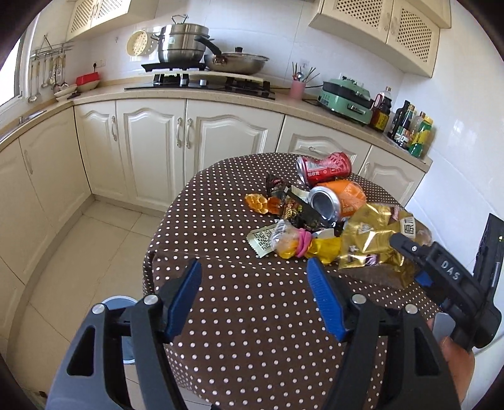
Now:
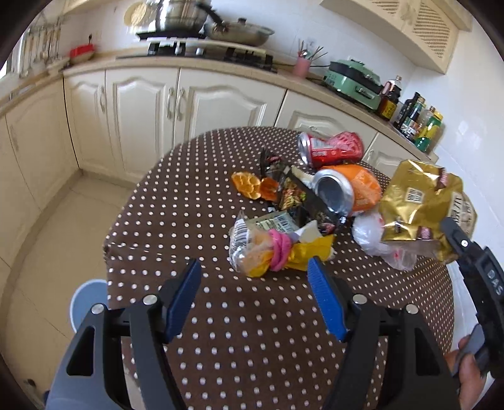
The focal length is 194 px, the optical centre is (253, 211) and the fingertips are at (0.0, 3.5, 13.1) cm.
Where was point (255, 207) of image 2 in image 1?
[264, 220]
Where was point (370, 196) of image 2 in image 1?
[356, 204]
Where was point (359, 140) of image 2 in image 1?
[346, 158]
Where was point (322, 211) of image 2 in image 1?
[316, 219]
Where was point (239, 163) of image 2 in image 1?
[250, 187]
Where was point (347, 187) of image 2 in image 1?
[335, 199]
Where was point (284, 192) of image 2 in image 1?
[285, 206]
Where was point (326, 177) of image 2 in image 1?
[318, 193]
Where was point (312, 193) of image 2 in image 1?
[308, 206]
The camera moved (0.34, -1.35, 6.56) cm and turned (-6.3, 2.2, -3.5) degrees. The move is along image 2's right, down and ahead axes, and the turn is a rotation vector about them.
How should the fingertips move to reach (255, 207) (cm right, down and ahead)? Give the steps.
Match in image 1: (264, 220)
Lens distortion: small
Corrected for the turn = (264, 220) rotated by (6.3, -2.2, 3.5) degrees = (257, 199)
Parallax in y = 199 - 207 = -8 px, too small to triangulate
Estimated depth ≈ 21.4 cm
Right of the camera = (x - centre x) × depth / focal length = (255 - 253) × 21.4 / 194 = 0.2 cm
Down from the camera = (y - centre y) × depth / focal length = (207 - 211) × 21.4 / 194 = -0.4 cm
Offset = (right, down, depth) - fingertips = (0.2, -0.4, 21.4) - (0.0, 3.5, 13.1) = (0.2, -3.9, 8.3) cm
Between the fingers? no
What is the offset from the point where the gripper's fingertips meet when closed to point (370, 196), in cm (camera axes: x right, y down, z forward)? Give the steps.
Match in image 1: (356, 204)
Lens distortion: too large to triangulate
Estimated depth ≈ 22.2 cm
Right of the camera ≈ 15.4 cm
Down from the camera ≈ -2.0 cm
Offset = (right, down, depth) - fingertips = (15.4, -2.0, 22.2) - (0.0, 3.5, 13.1) = (15.4, -5.5, 9.1) cm
Between the fingers? no
